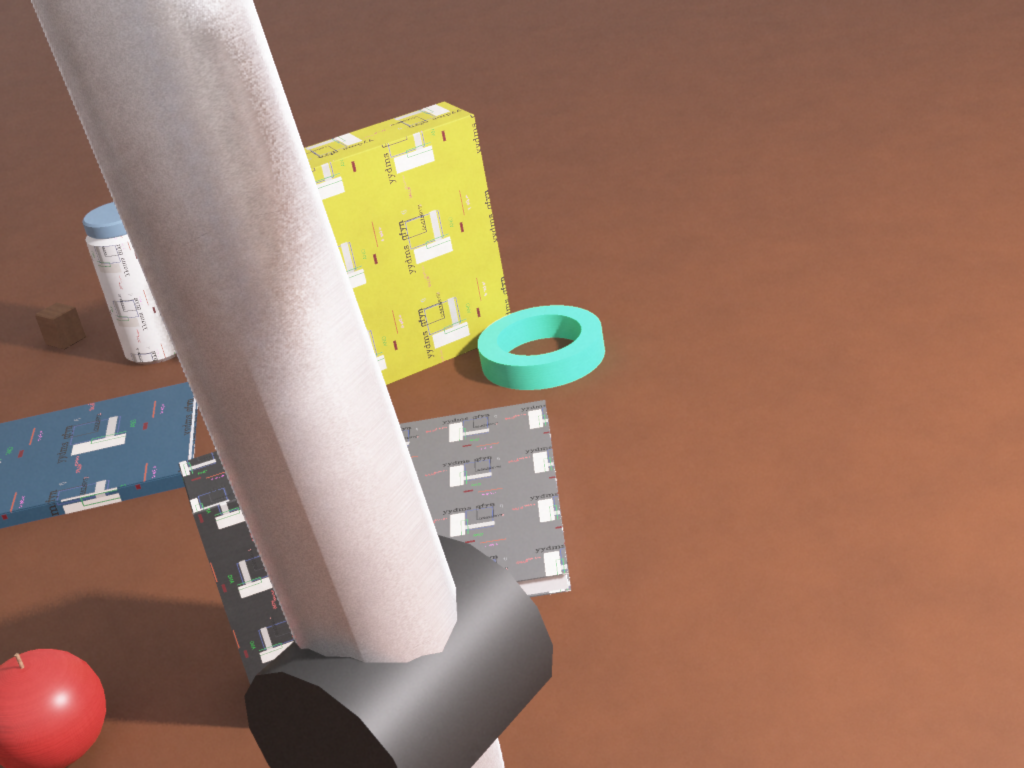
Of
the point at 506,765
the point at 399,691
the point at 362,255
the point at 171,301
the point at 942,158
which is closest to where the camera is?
the point at 171,301

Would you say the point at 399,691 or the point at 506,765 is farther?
the point at 506,765

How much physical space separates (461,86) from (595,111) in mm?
272

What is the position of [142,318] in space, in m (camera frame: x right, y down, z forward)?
(-0.354, -0.063, 1.329)

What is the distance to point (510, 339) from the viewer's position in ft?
4.126

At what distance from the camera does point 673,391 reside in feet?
3.776

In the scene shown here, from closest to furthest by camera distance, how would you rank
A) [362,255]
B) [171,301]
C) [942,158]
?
[171,301] → [362,255] → [942,158]

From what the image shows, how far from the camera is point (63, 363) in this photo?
139.4 centimetres

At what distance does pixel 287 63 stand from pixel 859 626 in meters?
1.646

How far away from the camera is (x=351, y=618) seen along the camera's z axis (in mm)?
596

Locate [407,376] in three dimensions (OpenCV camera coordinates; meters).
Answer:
(-0.094, -0.007, 1.250)

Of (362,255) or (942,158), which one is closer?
(362,255)

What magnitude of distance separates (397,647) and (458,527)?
0.398m

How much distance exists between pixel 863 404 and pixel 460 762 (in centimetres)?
57.3

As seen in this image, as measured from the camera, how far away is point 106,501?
114.1 centimetres

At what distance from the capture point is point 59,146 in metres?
2.055

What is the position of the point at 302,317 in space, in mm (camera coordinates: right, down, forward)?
(-83, -26, 546)

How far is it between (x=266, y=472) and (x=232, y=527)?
0.249m

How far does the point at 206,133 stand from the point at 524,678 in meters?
0.294

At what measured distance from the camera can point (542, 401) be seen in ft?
3.742

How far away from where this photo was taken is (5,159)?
204.3 centimetres

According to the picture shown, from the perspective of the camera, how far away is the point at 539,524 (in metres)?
0.990

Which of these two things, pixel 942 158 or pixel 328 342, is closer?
pixel 328 342
